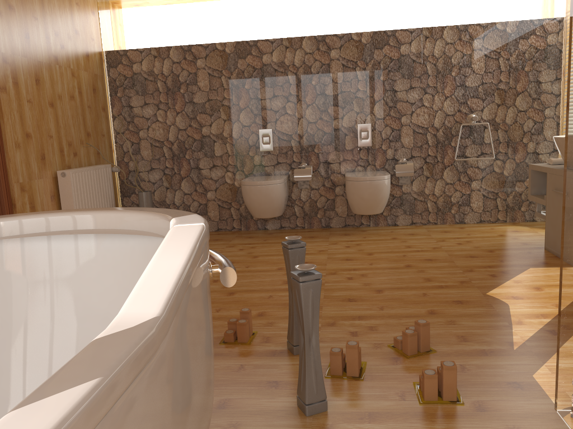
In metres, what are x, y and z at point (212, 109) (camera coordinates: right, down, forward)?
(-0.67, -0.95, 4.49)

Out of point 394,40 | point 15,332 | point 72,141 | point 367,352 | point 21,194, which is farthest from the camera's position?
point 394,40

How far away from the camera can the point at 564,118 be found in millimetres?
4196

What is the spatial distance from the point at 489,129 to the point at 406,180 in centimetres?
80

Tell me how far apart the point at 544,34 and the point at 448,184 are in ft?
4.71

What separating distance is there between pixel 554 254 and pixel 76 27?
4.02m

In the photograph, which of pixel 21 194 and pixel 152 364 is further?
pixel 21 194

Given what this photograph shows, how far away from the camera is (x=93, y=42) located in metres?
4.35

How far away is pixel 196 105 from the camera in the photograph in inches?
177

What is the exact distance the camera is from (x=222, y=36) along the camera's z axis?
4.37m

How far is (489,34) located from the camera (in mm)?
4147

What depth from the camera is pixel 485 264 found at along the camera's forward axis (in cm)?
315

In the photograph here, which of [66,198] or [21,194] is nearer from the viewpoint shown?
[21,194]

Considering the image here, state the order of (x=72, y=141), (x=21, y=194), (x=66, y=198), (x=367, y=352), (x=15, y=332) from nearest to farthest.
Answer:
(x=15, y=332) < (x=367, y=352) < (x=21, y=194) < (x=66, y=198) < (x=72, y=141)

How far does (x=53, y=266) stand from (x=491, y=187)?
12.6 feet

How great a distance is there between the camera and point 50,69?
145 inches

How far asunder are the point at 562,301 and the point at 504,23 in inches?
133

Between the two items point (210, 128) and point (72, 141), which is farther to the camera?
point (210, 128)

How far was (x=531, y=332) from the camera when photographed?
211cm

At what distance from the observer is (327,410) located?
1.60 meters

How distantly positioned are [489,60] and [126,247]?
3.77 metres

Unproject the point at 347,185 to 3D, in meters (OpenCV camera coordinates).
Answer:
(0.50, -0.24, 4.08)

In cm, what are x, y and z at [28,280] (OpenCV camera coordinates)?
(-75, 19, 145)
